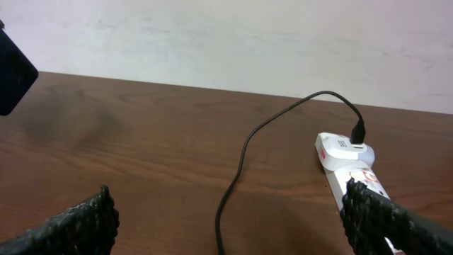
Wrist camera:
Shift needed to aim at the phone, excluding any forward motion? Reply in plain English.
Jog 9.9 inches to the left and 0.7 inches up.

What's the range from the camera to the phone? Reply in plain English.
The depth is 10.9 inches.

